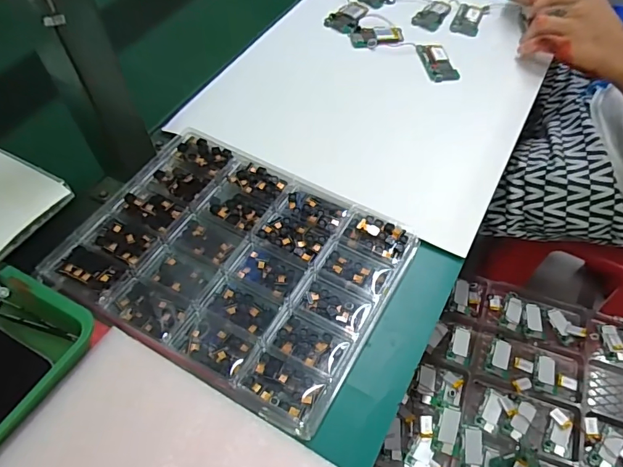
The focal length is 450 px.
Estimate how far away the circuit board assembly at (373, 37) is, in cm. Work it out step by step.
Edges: (349, 37), (403, 37)
Actual size ~ 7.2 cm
Size in the image = 403 - 349 = 54 px
Distance = focal length * actual size / size in the image = 450 * 7.2 / 54 = 60.0 cm
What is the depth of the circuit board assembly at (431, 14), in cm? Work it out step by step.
Edges: (442, 1), (421, 28)
Actual size ~ 4.9 cm
Size in the image = sqrt((442 - 421)**2 + (28 - 1)**2) = 34 px
Distance = focal length * actual size / size in the image = 450 * 4.9 / 34 = 64.9 cm
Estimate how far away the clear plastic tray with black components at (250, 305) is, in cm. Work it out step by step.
Edges: (76, 228), (339, 390)
Actual size ~ 27.7 cm
Size in the image = sqrt((339 - 76)**2 + (390 - 228)**2) = 309 px
Distance = focal length * actual size / size in the image = 450 * 27.7 / 309 = 40.3 cm
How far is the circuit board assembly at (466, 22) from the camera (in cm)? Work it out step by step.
Edges: (474, 5), (461, 34)
Actual size ~ 4.5 cm
Size in the image = sqrt((474 - 461)**2 + (34 - 5)**2) = 32 px
Distance = focal length * actual size / size in the image = 450 * 4.5 / 32 = 63.3 cm
